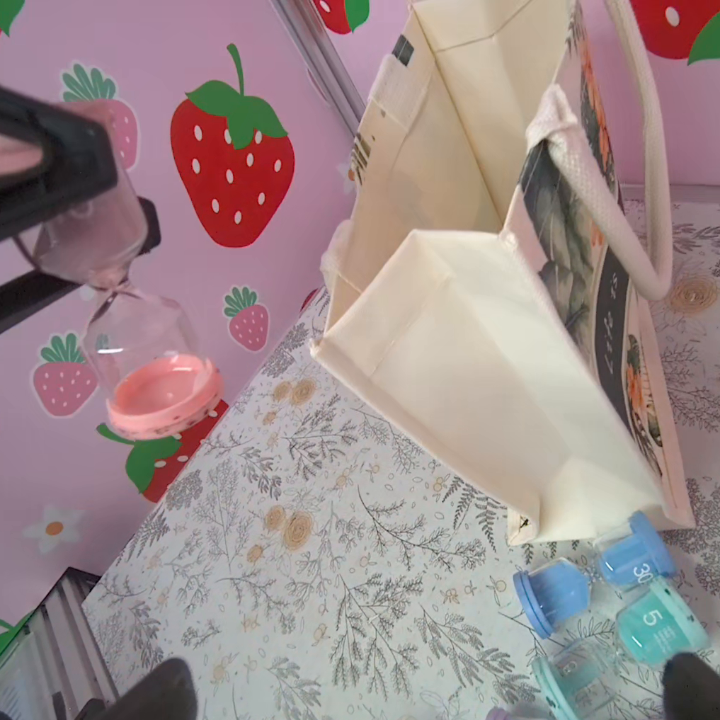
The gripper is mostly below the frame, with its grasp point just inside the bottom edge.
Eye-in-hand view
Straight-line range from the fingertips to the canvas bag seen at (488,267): 145 mm.
